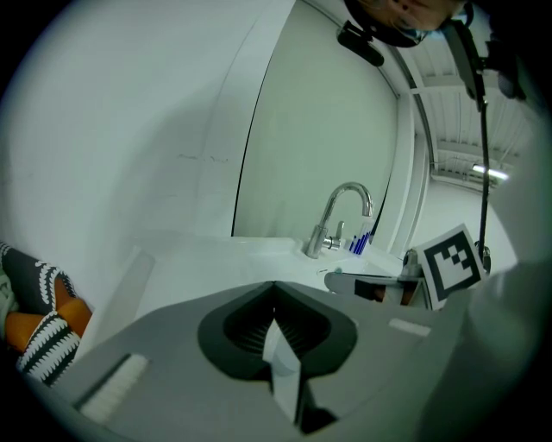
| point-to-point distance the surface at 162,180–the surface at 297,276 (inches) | 16.5 |
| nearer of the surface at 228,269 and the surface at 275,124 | surface at 228,269 |
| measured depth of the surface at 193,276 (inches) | 9.5 |
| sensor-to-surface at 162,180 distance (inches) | 9.3 |
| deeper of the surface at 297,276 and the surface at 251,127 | surface at 251,127 |
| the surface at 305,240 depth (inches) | 17.6 |
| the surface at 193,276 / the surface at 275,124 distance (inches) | 23.3 |
